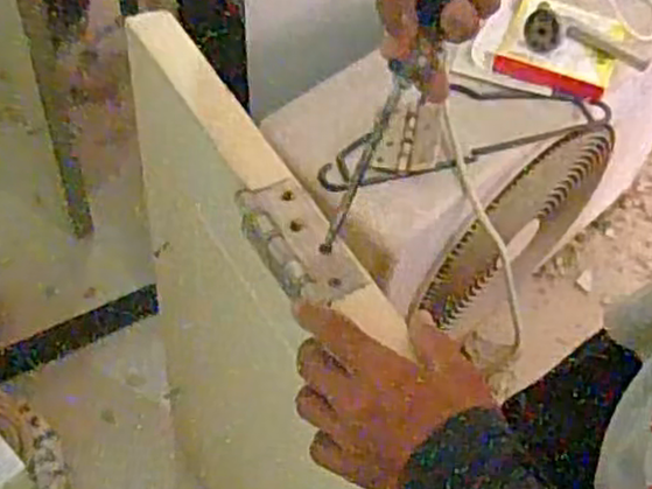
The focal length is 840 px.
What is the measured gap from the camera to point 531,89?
1018 millimetres

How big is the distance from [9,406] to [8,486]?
8.18 inches

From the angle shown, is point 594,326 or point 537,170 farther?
point 594,326

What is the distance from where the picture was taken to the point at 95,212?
1464mm

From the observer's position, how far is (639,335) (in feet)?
4.635

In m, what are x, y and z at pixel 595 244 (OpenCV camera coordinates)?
(0.480, 0.001, 1.485)

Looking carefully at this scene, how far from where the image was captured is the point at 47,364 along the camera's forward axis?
1.275 m

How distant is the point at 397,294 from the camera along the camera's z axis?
2.983 ft

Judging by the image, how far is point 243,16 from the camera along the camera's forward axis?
976mm

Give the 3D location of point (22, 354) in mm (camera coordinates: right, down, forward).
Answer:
(-459, 166, 1265)

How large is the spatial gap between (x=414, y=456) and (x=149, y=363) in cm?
95.2

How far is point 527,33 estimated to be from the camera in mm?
1030

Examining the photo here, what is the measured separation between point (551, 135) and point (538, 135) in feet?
0.050

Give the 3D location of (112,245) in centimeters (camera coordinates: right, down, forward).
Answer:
(-37.5, 0.3, 147.4)

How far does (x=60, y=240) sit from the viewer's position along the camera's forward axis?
1.428 metres

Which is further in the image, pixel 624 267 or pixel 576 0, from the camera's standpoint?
pixel 624 267

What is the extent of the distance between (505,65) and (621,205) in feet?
1.984

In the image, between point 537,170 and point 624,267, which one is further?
point 624,267

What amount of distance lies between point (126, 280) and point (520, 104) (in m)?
0.789

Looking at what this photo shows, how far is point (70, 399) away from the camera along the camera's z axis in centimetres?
125.2

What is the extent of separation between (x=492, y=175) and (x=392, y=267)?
0.168m
